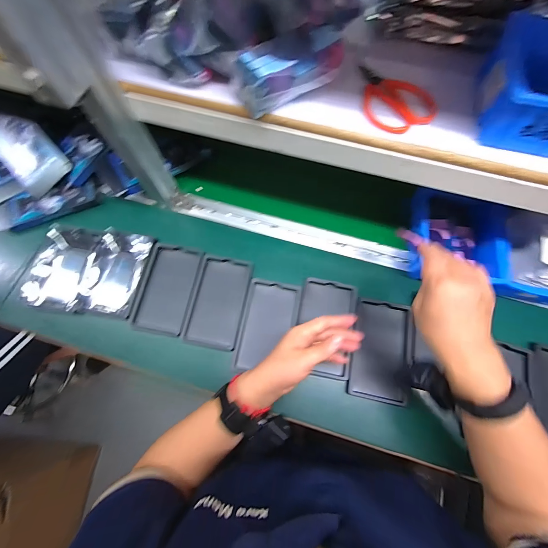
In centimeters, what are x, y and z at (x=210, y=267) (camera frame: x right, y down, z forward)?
(-11.5, -1.3, 48.7)

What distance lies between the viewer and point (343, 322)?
14.25 inches

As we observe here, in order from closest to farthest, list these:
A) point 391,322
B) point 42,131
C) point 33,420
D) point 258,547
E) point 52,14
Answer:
point 258,547, point 52,14, point 391,322, point 42,131, point 33,420

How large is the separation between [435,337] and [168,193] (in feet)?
1.589

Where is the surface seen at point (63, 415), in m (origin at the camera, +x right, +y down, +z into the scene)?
(-0.798, 0.539, 1.015)

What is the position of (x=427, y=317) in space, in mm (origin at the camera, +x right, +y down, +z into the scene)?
(169, 48, 294)

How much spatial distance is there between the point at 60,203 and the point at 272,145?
44.3cm

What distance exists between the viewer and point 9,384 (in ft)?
2.242

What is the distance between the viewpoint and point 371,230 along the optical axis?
0.678m

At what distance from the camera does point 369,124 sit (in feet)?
1.039

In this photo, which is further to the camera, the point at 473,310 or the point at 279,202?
the point at 279,202

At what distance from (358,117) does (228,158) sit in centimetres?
34.7

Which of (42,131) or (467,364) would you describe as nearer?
(467,364)

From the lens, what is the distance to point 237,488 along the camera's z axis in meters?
0.263

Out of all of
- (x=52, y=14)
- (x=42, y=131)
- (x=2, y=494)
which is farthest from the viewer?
(x=2, y=494)

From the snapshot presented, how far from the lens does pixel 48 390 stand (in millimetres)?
999

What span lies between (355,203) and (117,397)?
1.148 meters

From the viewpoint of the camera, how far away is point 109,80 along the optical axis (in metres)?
0.328

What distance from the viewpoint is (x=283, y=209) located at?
0.703 meters

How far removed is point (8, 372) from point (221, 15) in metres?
0.891

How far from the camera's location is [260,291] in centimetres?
47.0

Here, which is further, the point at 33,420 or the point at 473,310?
the point at 33,420

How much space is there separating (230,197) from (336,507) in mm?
590
